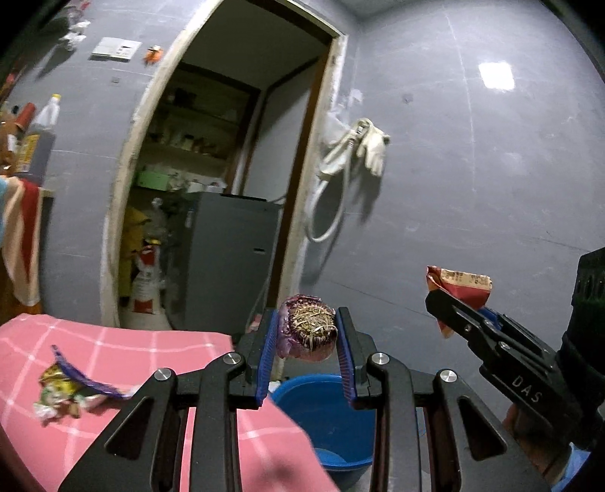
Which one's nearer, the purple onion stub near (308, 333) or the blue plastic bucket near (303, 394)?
The closer one is the purple onion stub.
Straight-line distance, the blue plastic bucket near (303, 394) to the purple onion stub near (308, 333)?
Close to 46.1 cm.
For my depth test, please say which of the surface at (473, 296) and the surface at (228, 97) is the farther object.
The surface at (228, 97) is the farther one.
